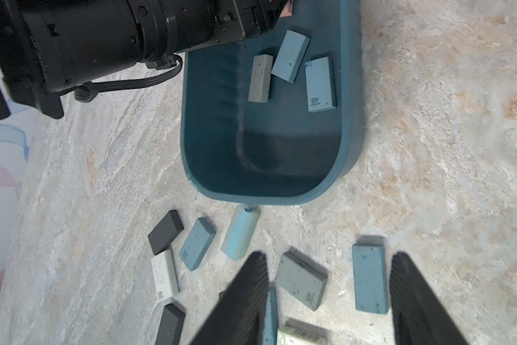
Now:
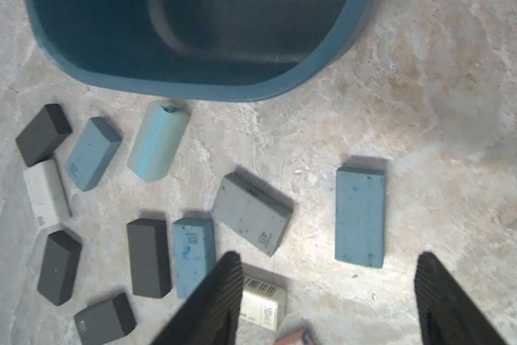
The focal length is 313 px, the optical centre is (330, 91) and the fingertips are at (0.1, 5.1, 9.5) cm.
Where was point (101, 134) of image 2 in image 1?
[204, 229]
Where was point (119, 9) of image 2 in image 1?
[221, 151]
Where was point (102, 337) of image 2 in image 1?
out of view
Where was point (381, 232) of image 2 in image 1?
[383, 287]
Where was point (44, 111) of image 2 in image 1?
[168, 215]
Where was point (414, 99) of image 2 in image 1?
[396, 195]
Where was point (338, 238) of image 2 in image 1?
[356, 294]
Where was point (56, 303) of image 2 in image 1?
out of view
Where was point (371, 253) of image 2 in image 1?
[378, 303]
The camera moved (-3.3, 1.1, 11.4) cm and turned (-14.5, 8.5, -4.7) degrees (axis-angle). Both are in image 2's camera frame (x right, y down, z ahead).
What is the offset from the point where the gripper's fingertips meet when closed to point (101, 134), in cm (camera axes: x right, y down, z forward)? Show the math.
Match in image 1: (204, 229)
Lens distortion: small
With the camera's turn undone = (204, 229) rotated by (14.5, -8.5, 4.7) degrees = (150, 136)
Parallax in x = 150 - 101 = 49 px
Pixels from centre = 150 - 330 = -180 px
Depth = (focal length * move right - pixels from centre * move ahead) / parallax = (313 * (-3.3) - (-180) * 11.4) / 49 = (-1032.9 - (-2052)) / 49 = 1019.1 / 49 = 20.8 cm
Right of the camera: about -15.3 cm
Down from the camera: about 2.6 cm
Offset = (right, down, depth) - fingertips = (-15.3, 2.6, 20.8) - (0.1, 5.1, 9.5) = (-15.4, -2.5, 11.3) cm
Between the fingers? no
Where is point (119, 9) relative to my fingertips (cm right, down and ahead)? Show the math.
Match in image 1: (221, 151)
Lens distortion: small, but non-square pixels can throw off triangulation
Estimated depth: about 17.7 cm
Right of the camera: about -12.0 cm
Down from the camera: about -4.3 cm
Offset = (right, down, depth) - fingertips = (-12.0, -4.3, 17.7) - (0.1, 5.1, 9.5) = (-12.1, -9.4, 8.2) cm
Between the fingers? no
